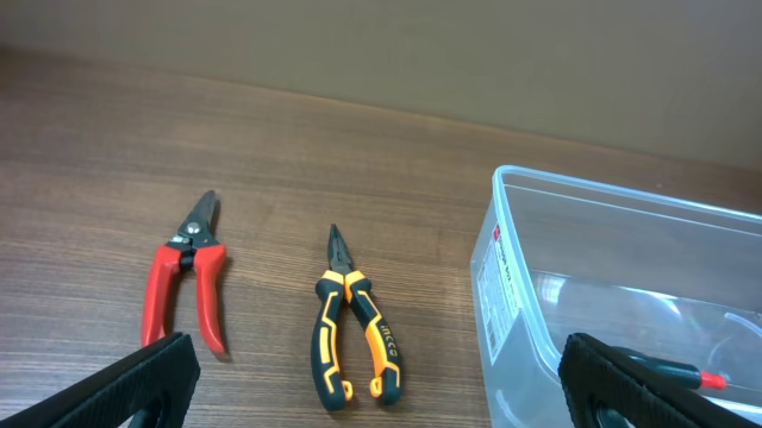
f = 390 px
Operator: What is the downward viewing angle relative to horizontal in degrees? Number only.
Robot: 38
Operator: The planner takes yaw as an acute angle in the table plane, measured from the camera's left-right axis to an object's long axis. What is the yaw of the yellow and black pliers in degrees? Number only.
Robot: 74
